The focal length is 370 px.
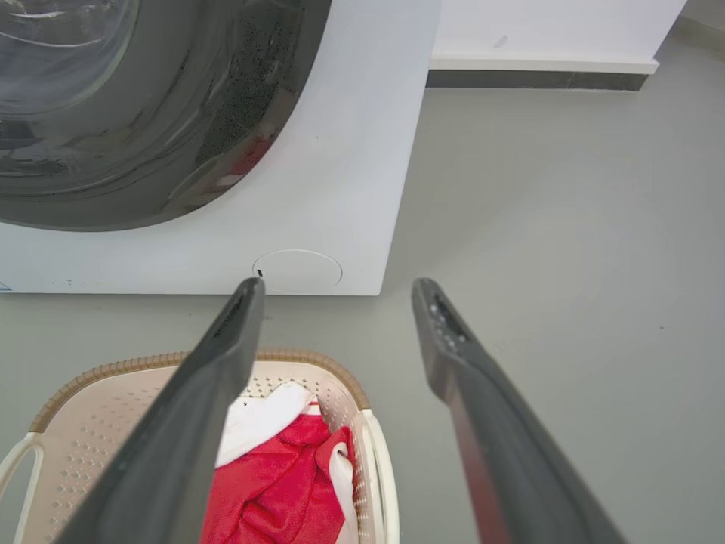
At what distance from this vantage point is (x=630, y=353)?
53.8 centimetres

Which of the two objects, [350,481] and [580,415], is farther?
[580,415]

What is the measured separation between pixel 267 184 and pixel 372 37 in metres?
0.159

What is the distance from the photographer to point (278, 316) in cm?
53.8

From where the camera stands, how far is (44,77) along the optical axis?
0.246m

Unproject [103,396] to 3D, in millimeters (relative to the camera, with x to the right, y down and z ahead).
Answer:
(-253, 121, 338)

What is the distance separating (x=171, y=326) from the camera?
518 mm

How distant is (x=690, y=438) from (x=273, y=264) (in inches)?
22.24

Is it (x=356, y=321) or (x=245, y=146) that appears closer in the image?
(x=245, y=146)

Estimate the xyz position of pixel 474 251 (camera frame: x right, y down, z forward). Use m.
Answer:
(0.184, -0.036, 0.629)

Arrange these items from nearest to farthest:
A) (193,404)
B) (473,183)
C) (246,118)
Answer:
1. (193,404)
2. (246,118)
3. (473,183)

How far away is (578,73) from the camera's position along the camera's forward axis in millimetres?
859

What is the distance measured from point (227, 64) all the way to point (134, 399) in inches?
13.37

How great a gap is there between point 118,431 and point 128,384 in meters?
0.075

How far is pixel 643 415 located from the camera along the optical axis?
488 millimetres

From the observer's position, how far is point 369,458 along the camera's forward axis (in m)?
0.320

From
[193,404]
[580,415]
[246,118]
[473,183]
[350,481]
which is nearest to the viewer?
[193,404]

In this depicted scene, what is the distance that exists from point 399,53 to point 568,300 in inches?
18.94

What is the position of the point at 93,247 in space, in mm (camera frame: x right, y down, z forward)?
(-319, -29, 410)

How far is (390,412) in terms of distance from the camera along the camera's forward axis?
472 millimetres

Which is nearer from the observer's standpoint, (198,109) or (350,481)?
(198,109)

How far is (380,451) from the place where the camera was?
290 mm

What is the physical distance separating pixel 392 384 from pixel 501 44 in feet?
2.506
